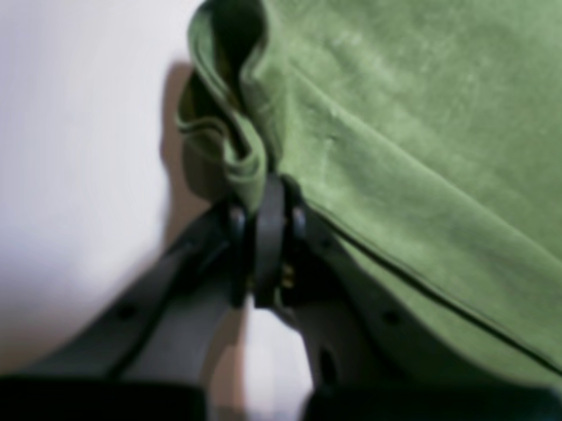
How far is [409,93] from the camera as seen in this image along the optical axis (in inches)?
5.65

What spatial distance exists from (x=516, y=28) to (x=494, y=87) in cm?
2.7

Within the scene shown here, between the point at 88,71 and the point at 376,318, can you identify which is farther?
the point at 88,71

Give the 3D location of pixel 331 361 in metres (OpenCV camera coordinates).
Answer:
(0.012, 0.037, 0.079)

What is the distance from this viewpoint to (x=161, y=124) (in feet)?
0.42

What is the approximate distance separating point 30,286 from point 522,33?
24.3cm

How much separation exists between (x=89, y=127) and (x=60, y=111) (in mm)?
13

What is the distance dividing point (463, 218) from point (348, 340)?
0.10 metres

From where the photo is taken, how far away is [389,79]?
0.14 m

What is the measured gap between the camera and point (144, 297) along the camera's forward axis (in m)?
0.07

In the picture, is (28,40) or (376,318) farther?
(28,40)

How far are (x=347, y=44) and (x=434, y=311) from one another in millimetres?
124

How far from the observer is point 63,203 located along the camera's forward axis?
0.12 metres

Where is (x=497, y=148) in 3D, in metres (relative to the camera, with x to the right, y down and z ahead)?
(0.098, -0.028, 0.152)

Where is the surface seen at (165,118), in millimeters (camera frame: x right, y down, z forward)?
(-48, -38, 130)

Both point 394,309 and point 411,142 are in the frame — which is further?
point 411,142

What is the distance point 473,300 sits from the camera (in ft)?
0.50

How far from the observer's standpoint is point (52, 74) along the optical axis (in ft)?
0.40

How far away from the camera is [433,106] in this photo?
14.6 centimetres

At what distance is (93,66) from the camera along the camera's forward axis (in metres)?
0.12
